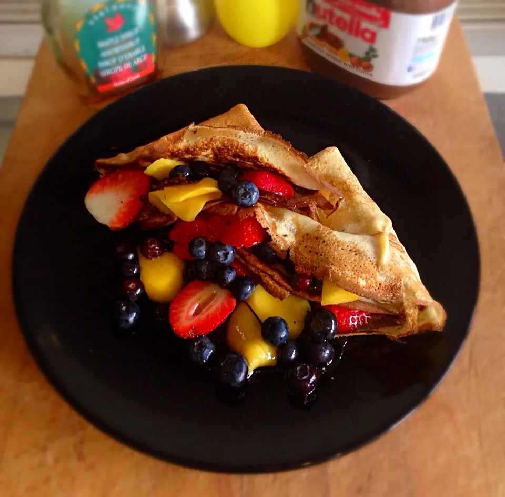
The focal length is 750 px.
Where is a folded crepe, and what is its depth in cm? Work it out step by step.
Position in the image: (306, 220)
Edges: (180, 130), (443, 320)
Apparent size = √((443 - 180)² + (320 - 130)²) = 324 px
True size ≈ 18.9 cm
Depth = focal length · true size / apparent size = 750 · 18.9 / 324 = 43.7 cm
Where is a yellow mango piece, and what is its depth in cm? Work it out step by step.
Position in the image: (249, 338)
Edges: (233, 311), (265, 365)
Apparent size = √((265 - 233)² + (365 - 311)²) = 63 px
True size ≈ 3.5 cm
Depth = focal length · true size / apparent size = 750 · 3.5 / 63 = 41.7 cm
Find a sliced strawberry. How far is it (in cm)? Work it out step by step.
Position in the image: (200, 309)
Edges: (171, 325), (231, 292)
Apparent size = √((231 - 171)² + (325 - 292)²) = 68 px
True size ≈ 3.8 cm
Depth = focal length · true size / apparent size = 750 · 3.8 / 68 = 41.9 cm
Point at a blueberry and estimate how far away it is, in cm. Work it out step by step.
Position in the image: (233, 370)
Edges: (229, 388), (237, 353)
Apparent size = √((237 - 229)² + (388 - 353)²) = 36 px
True size ≈ 1.9 cm
Depth = focal length · true size / apparent size = 750 · 1.9 / 36 = 39.6 cm
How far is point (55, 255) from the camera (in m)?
0.44
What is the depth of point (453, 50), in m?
0.57
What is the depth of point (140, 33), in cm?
48.2
